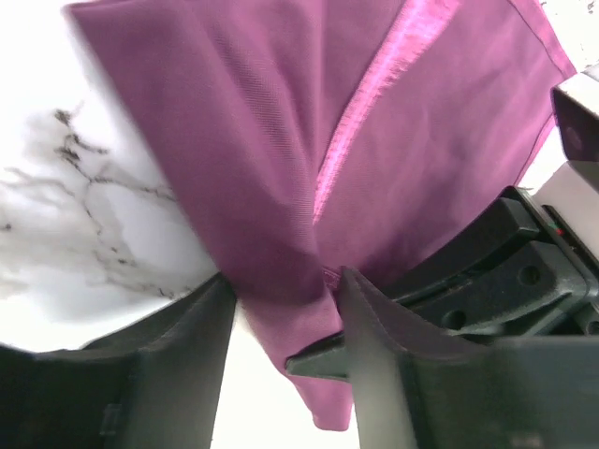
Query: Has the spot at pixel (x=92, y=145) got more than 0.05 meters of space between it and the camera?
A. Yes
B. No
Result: A
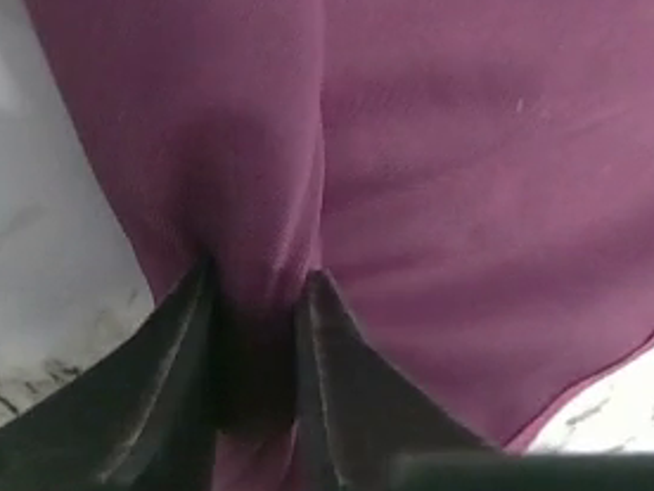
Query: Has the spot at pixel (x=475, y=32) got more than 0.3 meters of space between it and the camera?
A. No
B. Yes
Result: A
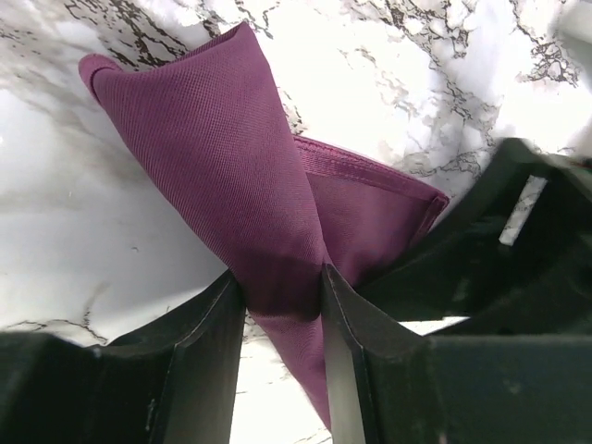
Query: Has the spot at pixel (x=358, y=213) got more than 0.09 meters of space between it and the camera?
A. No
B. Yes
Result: B
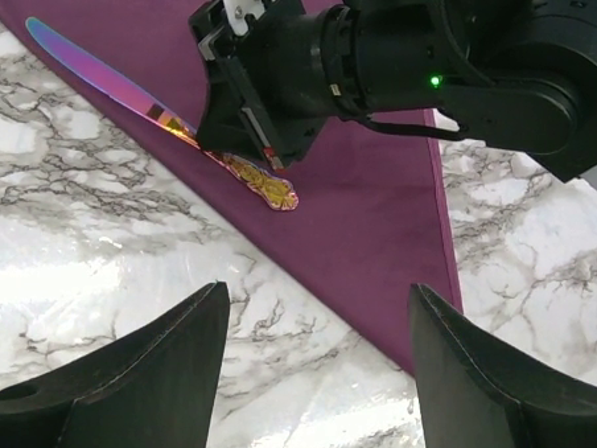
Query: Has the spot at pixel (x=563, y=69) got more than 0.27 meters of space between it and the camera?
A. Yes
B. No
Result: B
